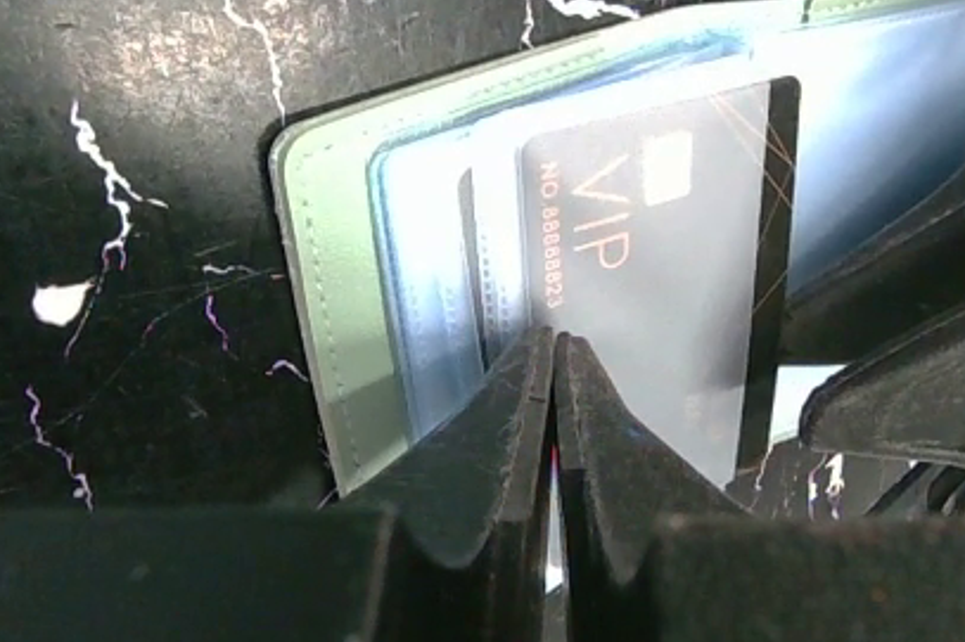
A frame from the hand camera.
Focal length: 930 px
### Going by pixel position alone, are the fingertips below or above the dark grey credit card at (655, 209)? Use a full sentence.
In the camera image, the fingertips are below the dark grey credit card at (655, 209).

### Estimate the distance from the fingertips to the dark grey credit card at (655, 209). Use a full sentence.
From the fingertips, the distance to the dark grey credit card at (655, 209) comes to 3 cm.

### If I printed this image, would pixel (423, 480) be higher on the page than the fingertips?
No.

